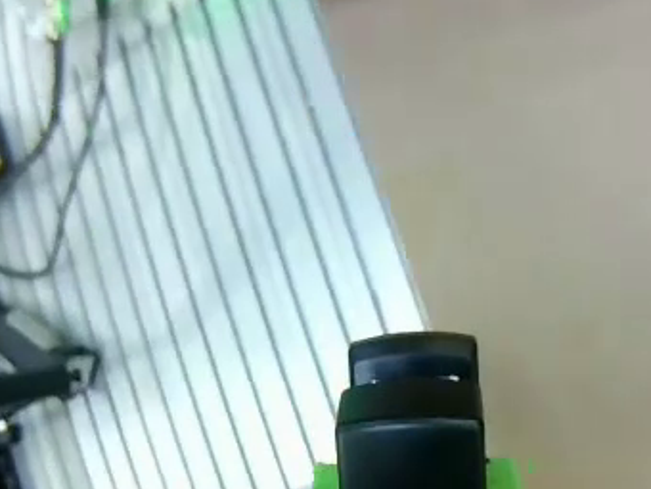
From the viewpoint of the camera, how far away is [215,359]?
548mm

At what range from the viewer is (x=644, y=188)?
0.291 meters

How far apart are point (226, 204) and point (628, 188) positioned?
0.334 meters

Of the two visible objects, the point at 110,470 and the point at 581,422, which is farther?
the point at 110,470

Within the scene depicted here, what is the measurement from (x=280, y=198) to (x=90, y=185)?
7.74 inches

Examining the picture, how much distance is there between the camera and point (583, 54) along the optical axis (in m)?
0.305

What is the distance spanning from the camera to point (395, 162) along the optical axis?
1.126 feet

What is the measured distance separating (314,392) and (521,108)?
280 millimetres

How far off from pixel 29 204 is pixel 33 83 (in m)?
0.120

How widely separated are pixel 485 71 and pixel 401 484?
0.250 metres

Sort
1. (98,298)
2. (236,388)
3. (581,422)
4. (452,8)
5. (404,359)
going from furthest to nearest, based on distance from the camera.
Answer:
(98,298)
(236,388)
(452,8)
(581,422)
(404,359)

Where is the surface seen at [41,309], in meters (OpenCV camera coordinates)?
(-0.273, 0.056, 0.629)

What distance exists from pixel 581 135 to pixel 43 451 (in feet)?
1.857

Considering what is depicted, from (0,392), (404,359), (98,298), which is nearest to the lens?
(404,359)

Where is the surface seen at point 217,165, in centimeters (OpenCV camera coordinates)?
(-8.7, -6.4, 55.6)

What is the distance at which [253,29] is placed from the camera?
0.549 m

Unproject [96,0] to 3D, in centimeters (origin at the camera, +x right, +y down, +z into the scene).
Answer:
(-20.2, -21.8, 57.1)

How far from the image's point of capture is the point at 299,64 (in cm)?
53.1

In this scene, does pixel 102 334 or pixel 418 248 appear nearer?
pixel 418 248

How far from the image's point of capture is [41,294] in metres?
0.631

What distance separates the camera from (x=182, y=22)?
57.8 cm

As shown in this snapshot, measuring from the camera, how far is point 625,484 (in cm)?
28.7

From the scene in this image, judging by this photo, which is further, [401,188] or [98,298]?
[98,298]
